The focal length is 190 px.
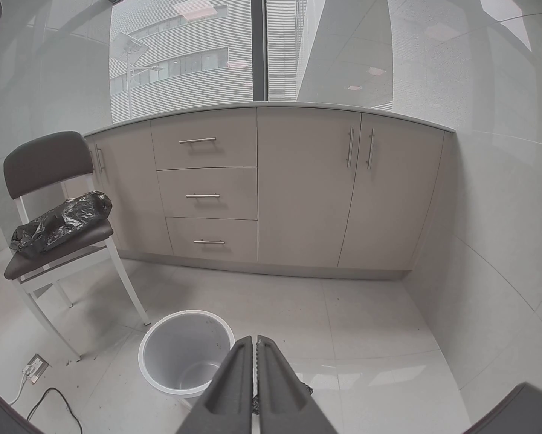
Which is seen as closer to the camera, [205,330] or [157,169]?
[205,330]

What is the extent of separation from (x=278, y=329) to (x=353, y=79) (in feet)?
4.396

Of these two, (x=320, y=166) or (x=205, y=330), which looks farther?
(x=320, y=166)

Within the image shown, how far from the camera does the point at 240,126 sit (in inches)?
26.82

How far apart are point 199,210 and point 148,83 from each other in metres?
1.047

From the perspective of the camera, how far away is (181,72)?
1.002 meters

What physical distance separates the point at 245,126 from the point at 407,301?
1063 millimetres

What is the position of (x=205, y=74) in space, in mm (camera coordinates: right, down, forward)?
(-376, -872, 1004)

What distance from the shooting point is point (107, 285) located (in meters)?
0.809

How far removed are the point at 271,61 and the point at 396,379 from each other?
1.559 meters

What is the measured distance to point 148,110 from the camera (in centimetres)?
110.8

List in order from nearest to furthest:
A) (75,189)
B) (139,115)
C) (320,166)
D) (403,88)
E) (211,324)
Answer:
(211,324) → (320,166) → (75,189) → (403,88) → (139,115)

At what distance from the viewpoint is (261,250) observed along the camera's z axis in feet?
2.878

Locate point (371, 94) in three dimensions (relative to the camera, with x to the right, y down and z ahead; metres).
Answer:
(0.601, -0.724, 1.003)

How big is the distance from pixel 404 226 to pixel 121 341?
127.5cm

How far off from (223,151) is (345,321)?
2.756 ft

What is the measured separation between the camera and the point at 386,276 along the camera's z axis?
3.089 feet

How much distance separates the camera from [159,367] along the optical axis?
366 mm

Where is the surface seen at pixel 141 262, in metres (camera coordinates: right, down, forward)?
(-0.805, 0.271, 1.036)

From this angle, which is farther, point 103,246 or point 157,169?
point 157,169

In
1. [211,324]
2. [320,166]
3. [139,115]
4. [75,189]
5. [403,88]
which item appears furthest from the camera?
[139,115]

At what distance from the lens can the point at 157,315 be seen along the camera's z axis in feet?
2.278

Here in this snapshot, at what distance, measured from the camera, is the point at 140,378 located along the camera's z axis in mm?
425
